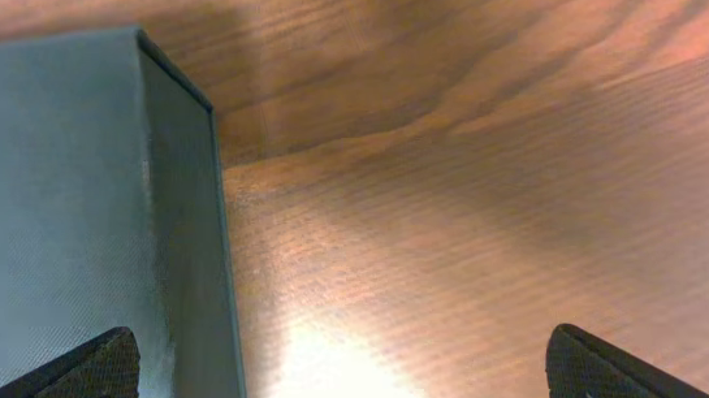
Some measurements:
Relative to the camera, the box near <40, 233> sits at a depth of 12.0 cm.
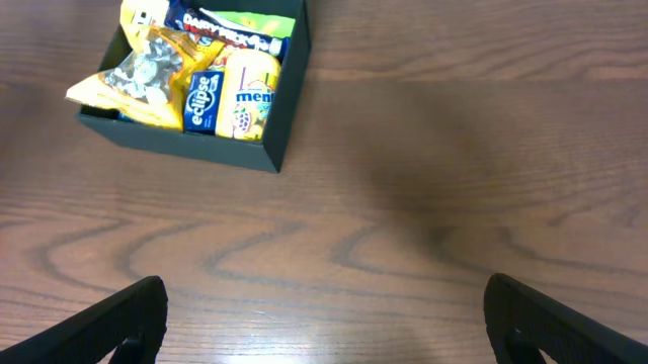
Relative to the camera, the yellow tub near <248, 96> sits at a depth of 33.1 cm.
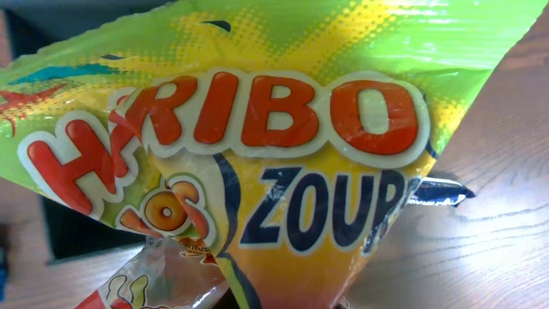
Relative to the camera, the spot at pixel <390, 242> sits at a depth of 37.3 cm.
